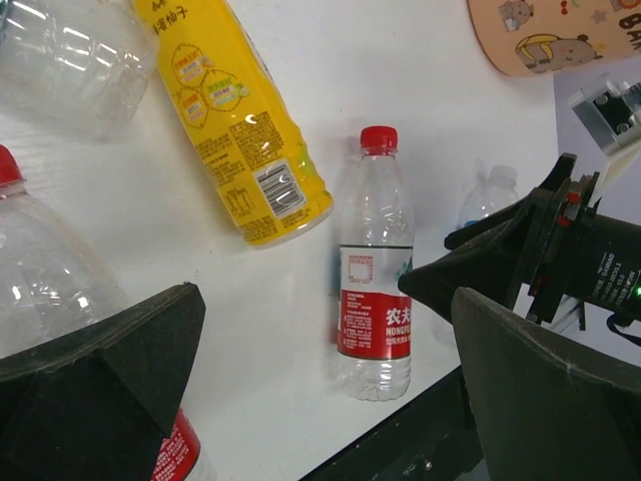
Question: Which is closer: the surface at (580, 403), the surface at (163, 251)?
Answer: surface at (580, 403)

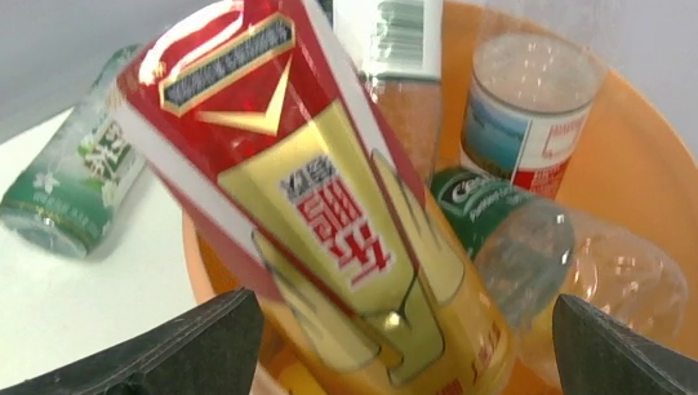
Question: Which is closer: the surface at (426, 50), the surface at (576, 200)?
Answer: surface at (426, 50)

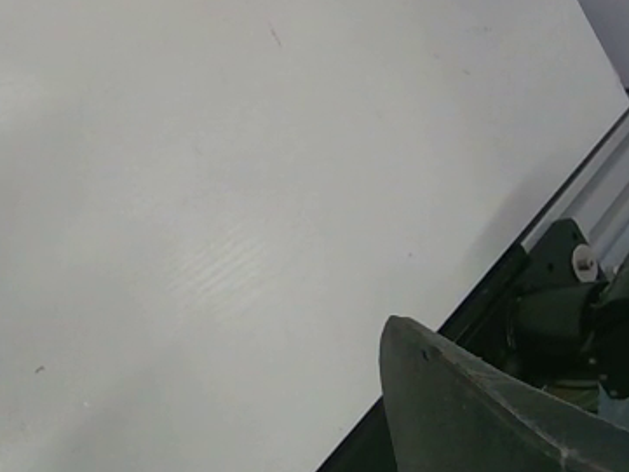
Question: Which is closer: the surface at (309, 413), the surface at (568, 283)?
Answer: surface at (309, 413)

